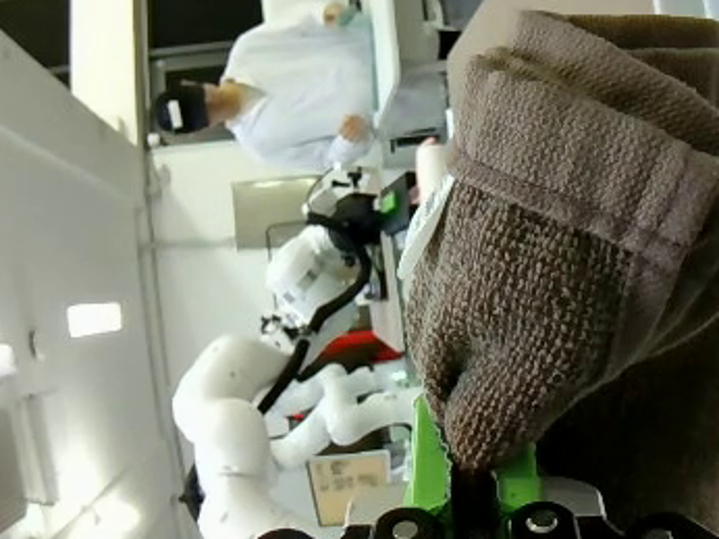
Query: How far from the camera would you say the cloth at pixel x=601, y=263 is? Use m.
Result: 0.1 m
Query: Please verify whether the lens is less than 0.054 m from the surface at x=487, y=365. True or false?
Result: false
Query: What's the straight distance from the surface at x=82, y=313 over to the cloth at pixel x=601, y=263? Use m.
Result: 4.6 m
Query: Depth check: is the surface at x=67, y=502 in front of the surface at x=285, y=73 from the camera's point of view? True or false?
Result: false
